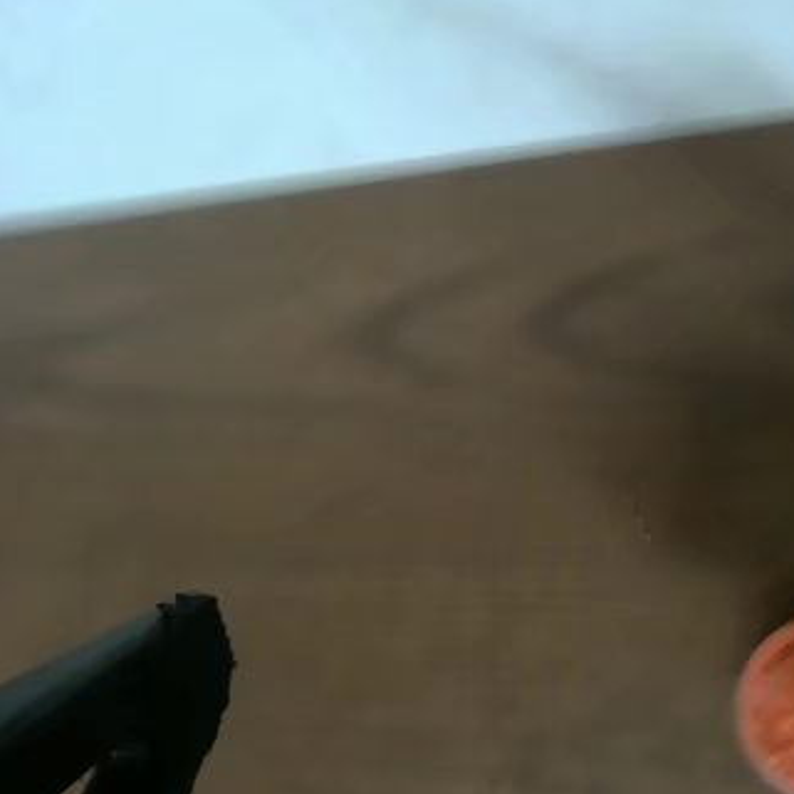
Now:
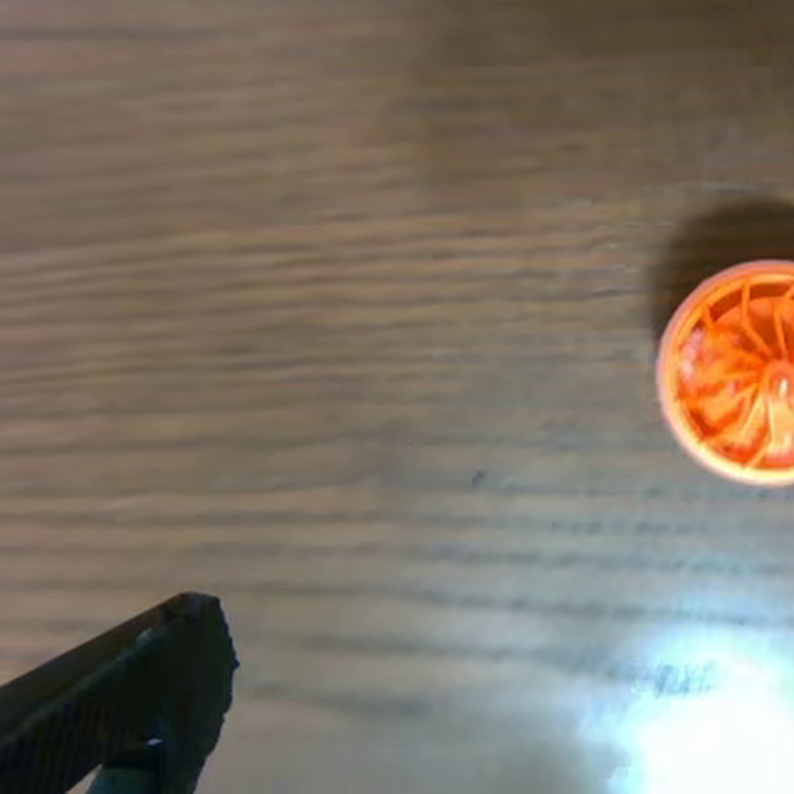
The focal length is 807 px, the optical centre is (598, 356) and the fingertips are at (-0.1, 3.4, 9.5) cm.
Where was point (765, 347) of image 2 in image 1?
out of view
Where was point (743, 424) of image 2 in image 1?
out of view
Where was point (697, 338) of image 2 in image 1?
[770, 673]
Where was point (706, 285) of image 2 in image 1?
[781, 631]
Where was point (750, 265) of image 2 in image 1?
out of view
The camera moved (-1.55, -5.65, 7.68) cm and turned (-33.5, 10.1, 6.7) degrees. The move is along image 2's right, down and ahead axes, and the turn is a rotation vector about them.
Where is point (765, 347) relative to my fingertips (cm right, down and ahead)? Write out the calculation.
In image 1: out of view, so can't triangulate
Depth by eye: about 18.6 cm
Right of the camera = (x - centre x) * depth / focal length = (765 - 598) * 18.6 / 807 = 3.8 cm
Down from the camera = (y - centre y) * depth / focal length = (347 - 356) * 18.6 / 807 = -0.2 cm
From the fingertips = (right, down, depth) - fingertips = (3.8, -0.2, 18.6) - (-0.1, 3.4, 9.5) = (3.9, -3.6, 9.1) cm
Between the fingers? no
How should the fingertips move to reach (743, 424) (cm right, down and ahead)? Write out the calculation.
In image 1: out of view, so can't triangulate
Depth by eye: about 18.9 cm
Right of the camera = (x - centre x) * depth / focal length = (743 - 598) * 18.9 / 807 = 3.4 cm
Down from the camera = (y - centre y) * depth / focal length = (424 - 356) * 18.9 / 807 = 1.6 cm
From the fingertips = (right, down, depth) - fingertips = (3.4, 1.6, 18.9) - (-0.1, 3.4, 9.5) = (3.5, -1.8, 9.4) cm
Between the fingers? no
